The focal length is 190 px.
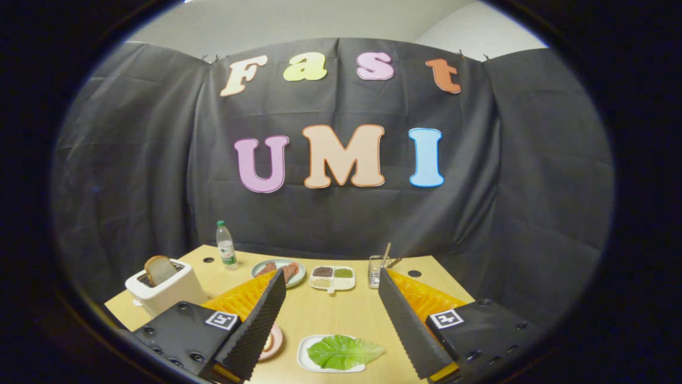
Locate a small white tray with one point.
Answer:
[304,355]

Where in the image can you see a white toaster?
[165, 287]

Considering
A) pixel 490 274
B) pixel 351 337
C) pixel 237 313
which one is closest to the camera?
pixel 237 313

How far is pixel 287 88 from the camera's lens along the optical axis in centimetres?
81.4

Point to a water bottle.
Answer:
(226, 246)

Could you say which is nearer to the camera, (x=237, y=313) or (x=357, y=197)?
(x=237, y=313)

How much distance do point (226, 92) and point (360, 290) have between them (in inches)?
50.60

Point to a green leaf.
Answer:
[342,351]

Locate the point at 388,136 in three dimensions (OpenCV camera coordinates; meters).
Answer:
(0.216, -0.293, 0.833)

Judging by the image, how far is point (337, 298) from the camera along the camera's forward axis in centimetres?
52.7

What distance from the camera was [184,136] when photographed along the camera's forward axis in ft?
2.61

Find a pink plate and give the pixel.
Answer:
(276,343)

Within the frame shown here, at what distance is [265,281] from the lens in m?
0.11

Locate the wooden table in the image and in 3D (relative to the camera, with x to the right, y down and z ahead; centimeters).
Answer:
(333, 314), at (-2.0, 39.7, 44.4)

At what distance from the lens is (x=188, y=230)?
2.846 ft

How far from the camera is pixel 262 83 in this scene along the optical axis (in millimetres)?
811

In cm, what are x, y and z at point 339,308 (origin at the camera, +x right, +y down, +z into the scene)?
(-0.3, 39.4, 47.4)

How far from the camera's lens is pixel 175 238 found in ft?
2.45

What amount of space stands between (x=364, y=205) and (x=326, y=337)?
65.5 cm

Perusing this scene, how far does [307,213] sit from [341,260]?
299mm

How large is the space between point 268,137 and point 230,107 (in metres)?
0.34

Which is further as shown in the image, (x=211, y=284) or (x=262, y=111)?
(x=262, y=111)

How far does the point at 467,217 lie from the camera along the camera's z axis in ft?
2.77
